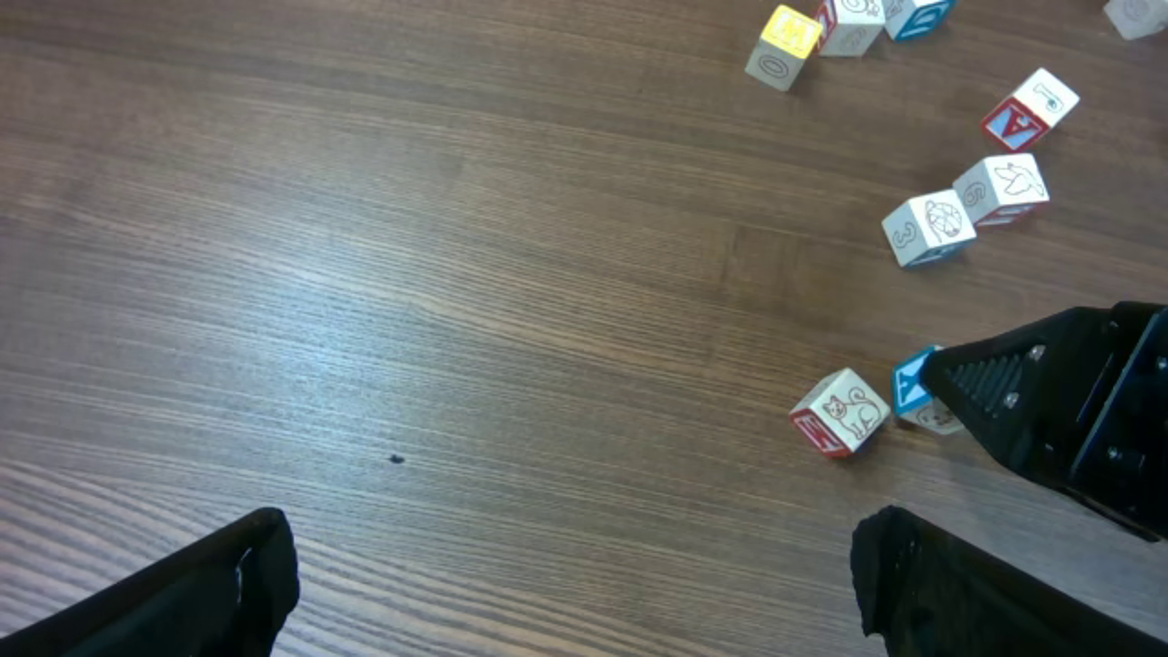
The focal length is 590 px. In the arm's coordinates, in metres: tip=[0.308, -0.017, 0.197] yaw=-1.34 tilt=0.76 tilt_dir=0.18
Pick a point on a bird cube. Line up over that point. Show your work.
Bird cube: pixel (789, 39)
Spot straight below the gripper: (562, 521)
Offset right in the picture ≈ 0.127 m
Offset up in the picture ≈ 0.270 m
Picture right, in the arm's axes = (cos(yaw), sin(yaw)) = (cos(-1.34), sin(-1.34)) = (0.229, -0.973)
Picture up, in the arm's axes = (-sin(yaw), cos(yaw)) = (0.973, 0.229)
Move = offset right × picture right + offset up × picture up = 0.127 × (0.229, -0.973) + 0.270 × (0.973, 0.229) = (0.292, -0.062) m
Goal = tip + move = (0.308, -0.017) + (0.292, -0.062) = (0.600, -0.079) m
Distance to move = √(0.292² + (-0.062)²) = 0.299 m
Lined up before the move (within 0.02 m)? 0.299 ≥ 0.02, so no
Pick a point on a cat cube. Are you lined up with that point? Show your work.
Cat cube: pixel (842, 411)
Spot straight below the gripper: (562, 521)
Offset right in the picture ≈ 0.133 m
Offset up in the picture ≈ 0.052 m
Picture right, in the arm's axes = (cos(yaw), sin(yaw)) = (cos(-1.34), sin(-1.34)) = (0.229, -0.973)
Picture up, in the arm's axes = (-sin(yaw), cos(yaw)) = (0.973, 0.229)
Move = offset right × picture right + offset up × picture up = 0.133 × (0.229, -0.973) + 0.052 × (0.973, 0.229) = (0.081, -0.118) m
Goal = tip + move = (0.308, -0.017) + (0.081, -0.118) = (0.389, -0.135) m
Distance to move = √(0.081² + (-0.118)²) = 0.143 m
Lined up (within 0.02 m)? 0.143 ≥ 0.02, so no
